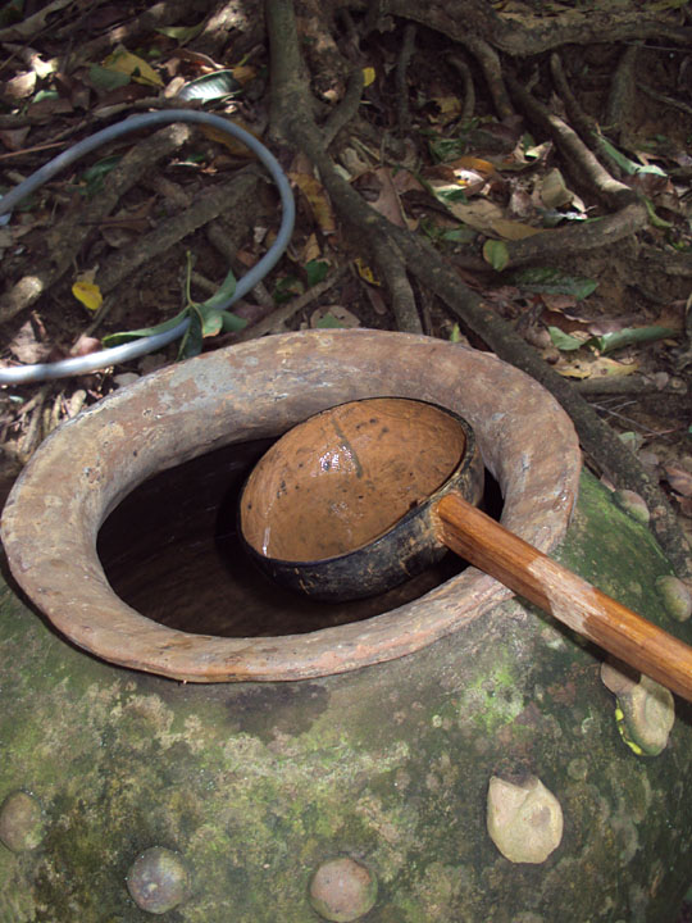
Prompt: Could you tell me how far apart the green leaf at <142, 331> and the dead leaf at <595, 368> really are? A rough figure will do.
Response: 46 centimetres

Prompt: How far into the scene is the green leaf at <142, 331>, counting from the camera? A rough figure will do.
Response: 139 centimetres

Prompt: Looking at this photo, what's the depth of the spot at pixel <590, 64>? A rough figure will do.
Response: 174 centimetres

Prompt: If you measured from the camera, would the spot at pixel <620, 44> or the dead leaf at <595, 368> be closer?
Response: the dead leaf at <595, 368>

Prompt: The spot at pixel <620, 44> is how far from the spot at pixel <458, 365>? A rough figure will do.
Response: 91 centimetres

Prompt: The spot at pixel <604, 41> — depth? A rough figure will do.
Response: 169 centimetres

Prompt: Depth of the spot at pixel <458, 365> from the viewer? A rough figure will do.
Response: 97 centimetres

